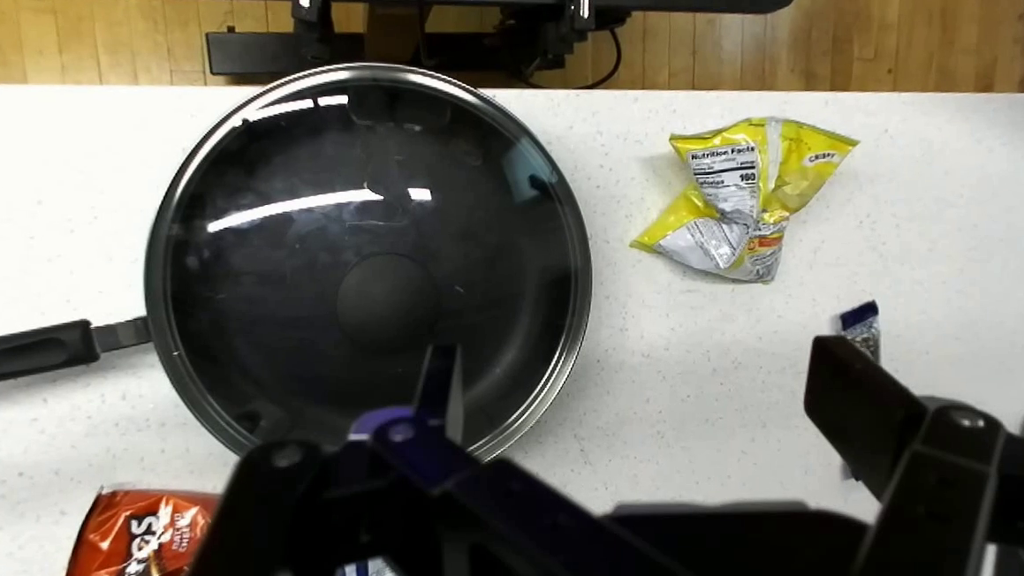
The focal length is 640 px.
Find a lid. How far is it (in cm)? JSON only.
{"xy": [368, 235], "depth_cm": 46.4}
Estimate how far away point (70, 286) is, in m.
0.43
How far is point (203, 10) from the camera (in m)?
1.19
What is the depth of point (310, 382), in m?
0.47
